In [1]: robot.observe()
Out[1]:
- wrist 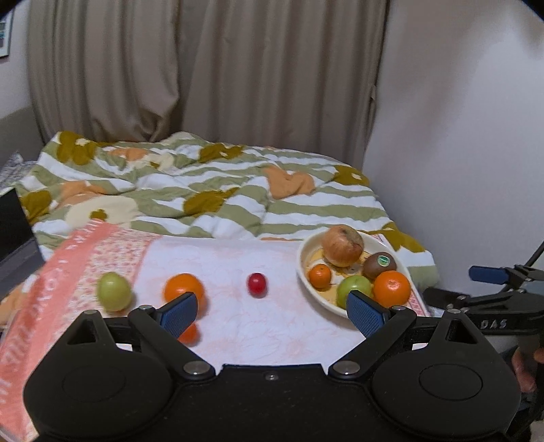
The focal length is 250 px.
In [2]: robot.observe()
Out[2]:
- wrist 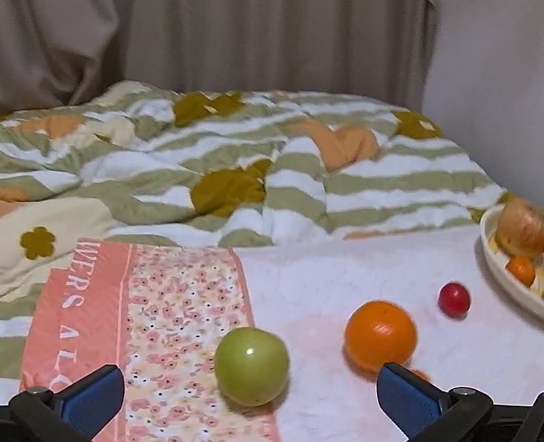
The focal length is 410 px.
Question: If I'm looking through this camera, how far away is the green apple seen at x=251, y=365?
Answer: About 25.9 centimetres

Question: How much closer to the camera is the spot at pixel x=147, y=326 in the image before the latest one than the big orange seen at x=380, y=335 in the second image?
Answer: 20.7 centimetres

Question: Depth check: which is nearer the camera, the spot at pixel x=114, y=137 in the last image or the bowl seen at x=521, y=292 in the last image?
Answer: The bowl seen at x=521, y=292 in the last image

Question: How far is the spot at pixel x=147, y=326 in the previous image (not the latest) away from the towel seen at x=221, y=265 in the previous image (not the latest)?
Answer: About 32.6 centimetres

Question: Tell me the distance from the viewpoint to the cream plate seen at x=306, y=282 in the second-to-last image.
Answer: About 35.4 centimetres

